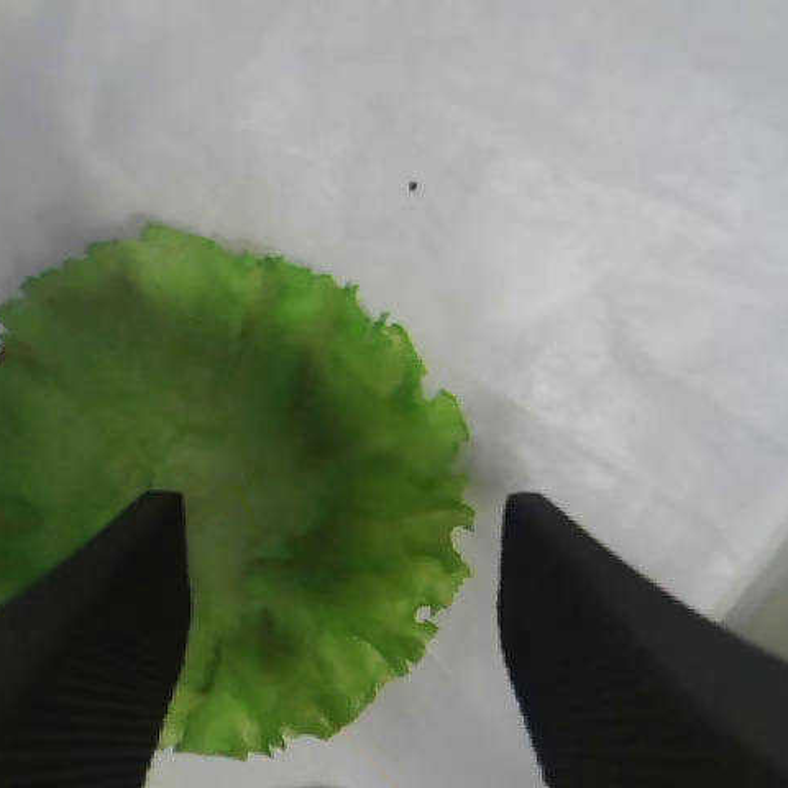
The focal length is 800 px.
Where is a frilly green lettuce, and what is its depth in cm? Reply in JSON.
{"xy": [169, 361], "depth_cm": 17.4}
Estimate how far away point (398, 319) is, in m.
0.181
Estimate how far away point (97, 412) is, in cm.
17.7
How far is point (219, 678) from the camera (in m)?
0.176
